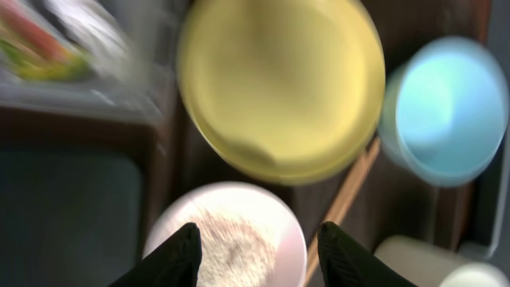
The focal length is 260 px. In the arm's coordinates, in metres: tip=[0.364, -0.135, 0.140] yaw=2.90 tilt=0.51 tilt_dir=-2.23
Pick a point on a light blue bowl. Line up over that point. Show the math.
Light blue bowl: at (441, 128)
Going straight down, the gripper lands at: (221, 184)
Offset right in the image ≈ 0.229 m
Offset up in the image ≈ 0.053 m
Image right, in the arm's axes = (cos(yaw), sin(yaw)) = (cos(2.90), sin(2.90)) = (-0.971, 0.239)
Image up, in the arm's axes = (-sin(yaw), cos(yaw)) = (-0.239, -0.971)
Move = offset right × image right + offset up × image up = 0.229 × (-0.971, 0.239) + 0.053 × (-0.239, -0.971) = (-0.235, 0.003) m
New position = tip + move = (0.364, -0.135) + (-0.235, 0.003) = (0.129, -0.132) m
Distance to move = √((-0.235)² + 0.003²) = 0.235 m
Lined up before the move (within 0.02 m)? 0.235 ≥ 0.02, so no
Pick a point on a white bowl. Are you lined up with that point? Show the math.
White bowl: at (249, 200)
Going straight down, the gripper lands at: (221, 184)
Offset right in the image ≈ 0.022 m
Offset up in the image ≈ -0.014 m
Image right, in the arm's axes = (cos(yaw), sin(yaw)) = (cos(2.90), sin(2.90)) = (-0.971, 0.239)
Image up, in the arm's axes = (-sin(yaw), cos(yaw)) = (-0.239, -0.971)
Move = offset right × image right + offset up × image up = 0.022 × (-0.971, 0.239) + (-0.014) × (-0.239, -0.971) = (-0.018, 0.019) m
New position = tip + move = (0.364, -0.135) + (-0.018, 0.019) = (0.346, -0.116) m
Distance to move = √((-0.018)² + 0.019²) = 0.026 m
Lined up (within 0.02 m)? 0.026 ≥ 0.02, so no
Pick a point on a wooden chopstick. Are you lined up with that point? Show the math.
Wooden chopstick: at (349, 188)
Going straight down, the gripper lands at: (221, 184)
Offset right in the image ≈ 0.127 m
Offset up in the image ≈ -0.009 m
Image right, in the arm's axes = (cos(yaw), sin(yaw)) = (cos(2.90), sin(2.90)) = (-0.971, 0.239)
Image up, in the arm's axes = (-sin(yaw), cos(yaw)) = (-0.239, -0.971)
Move = offset right × image right + offset up × image up = 0.127 × (-0.971, 0.239) + (-0.009) × (-0.239, -0.971) = (-0.121, 0.039) m
New position = tip + move = (0.364, -0.135) + (-0.121, 0.039) = (0.243, -0.096) m
Distance to move = √((-0.121)² + 0.039²) = 0.127 m
Lined up (within 0.02 m)? 0.127 ≥ 0.02, so no
